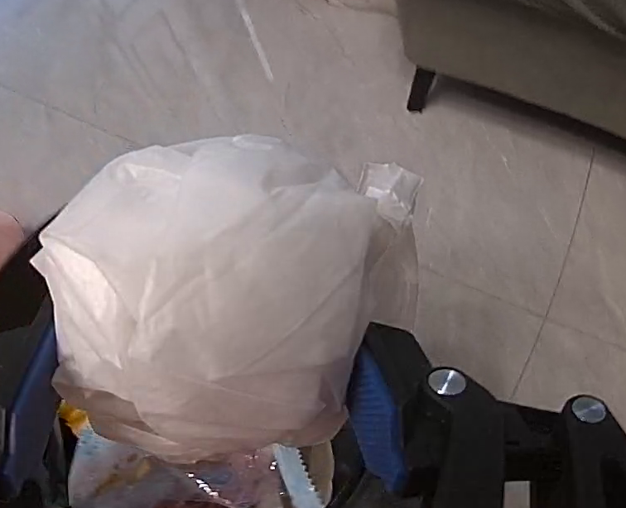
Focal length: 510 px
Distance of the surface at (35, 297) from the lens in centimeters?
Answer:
25.8 cm.
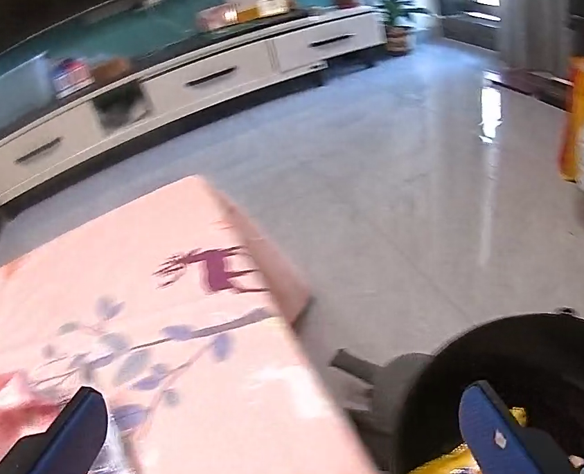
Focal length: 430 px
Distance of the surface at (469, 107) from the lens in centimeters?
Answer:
154.6 cm.
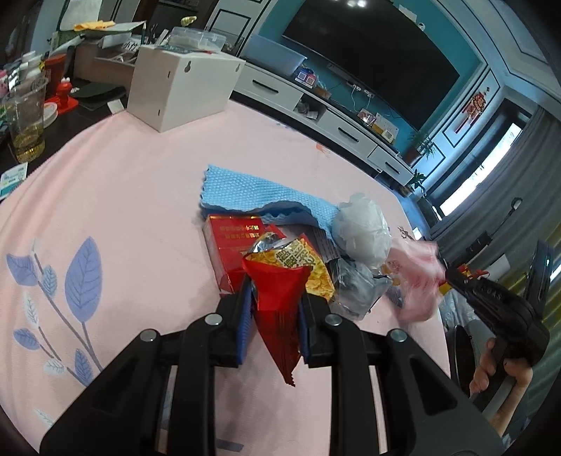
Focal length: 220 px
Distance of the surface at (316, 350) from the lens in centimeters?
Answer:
6.4 cm.
